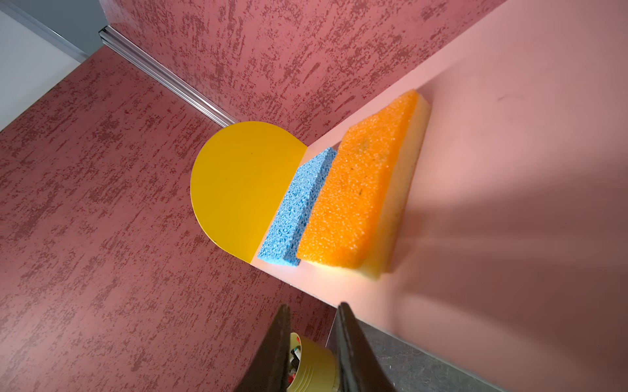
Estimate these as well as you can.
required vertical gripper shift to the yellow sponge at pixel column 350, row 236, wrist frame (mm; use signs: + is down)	-14
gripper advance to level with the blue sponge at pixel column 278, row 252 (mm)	95
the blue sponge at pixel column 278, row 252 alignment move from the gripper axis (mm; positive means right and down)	(-27, +51)
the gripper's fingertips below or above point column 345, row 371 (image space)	above
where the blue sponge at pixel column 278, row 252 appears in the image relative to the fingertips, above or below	above
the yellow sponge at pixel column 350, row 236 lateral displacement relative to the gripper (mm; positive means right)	+23
